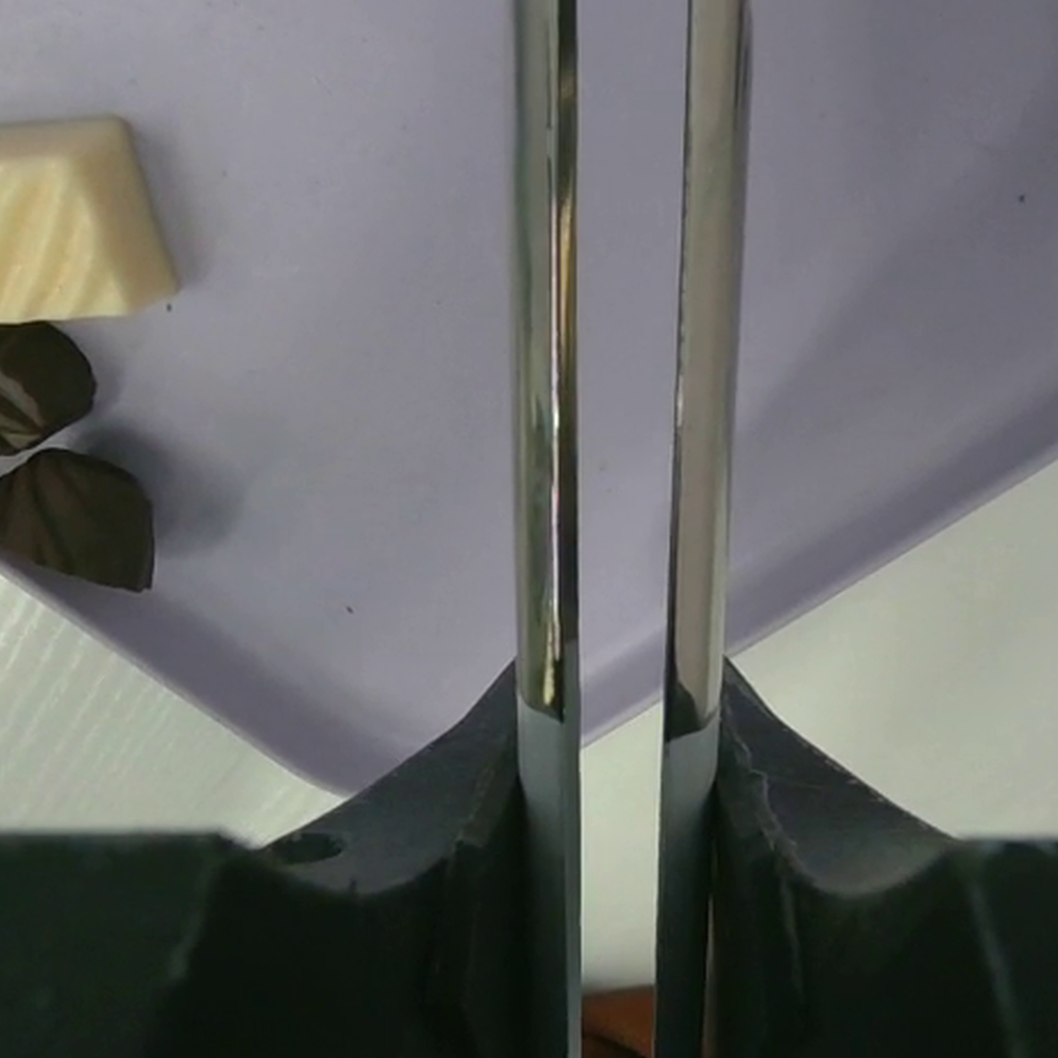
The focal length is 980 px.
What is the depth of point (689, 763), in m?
0.095
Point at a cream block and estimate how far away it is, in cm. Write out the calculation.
Position in the image: (35, 187)
Edges: (13, 125), (74, 316)
Apparent size = sqrt((74 - 13)**2 + (316 - 125)**2) = 201 px
Physical size ~ 2.7 cm
Distance from the camera = focal length * physical size / apparent size = 980 * 2.7 / 201 = 13.2 cm
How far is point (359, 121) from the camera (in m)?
0.145
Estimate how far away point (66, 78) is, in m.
0.140
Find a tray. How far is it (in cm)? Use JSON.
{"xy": [1031, 237], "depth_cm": 15.6}
